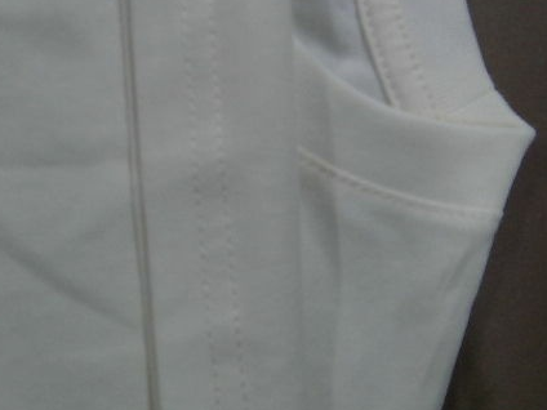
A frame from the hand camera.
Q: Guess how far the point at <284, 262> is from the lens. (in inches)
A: 5.7
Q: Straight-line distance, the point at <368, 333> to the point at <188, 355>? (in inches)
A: 1.8
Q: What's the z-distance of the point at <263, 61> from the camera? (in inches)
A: 5.7
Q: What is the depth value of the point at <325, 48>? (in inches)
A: 5.9
